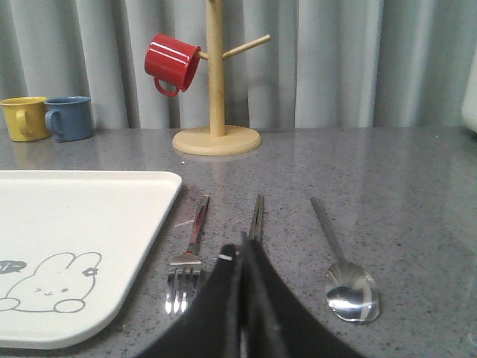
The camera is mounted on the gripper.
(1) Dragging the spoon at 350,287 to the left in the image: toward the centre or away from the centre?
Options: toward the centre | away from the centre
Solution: toward the centre
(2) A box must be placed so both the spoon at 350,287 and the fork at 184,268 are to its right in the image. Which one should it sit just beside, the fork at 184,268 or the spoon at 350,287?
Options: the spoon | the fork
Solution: the fork
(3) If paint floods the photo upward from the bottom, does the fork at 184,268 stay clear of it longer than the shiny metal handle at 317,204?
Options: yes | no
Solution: no
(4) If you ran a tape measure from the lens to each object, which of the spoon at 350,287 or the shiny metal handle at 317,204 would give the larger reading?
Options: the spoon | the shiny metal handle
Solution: the shiny metal handle
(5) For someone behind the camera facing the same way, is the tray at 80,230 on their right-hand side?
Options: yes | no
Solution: no
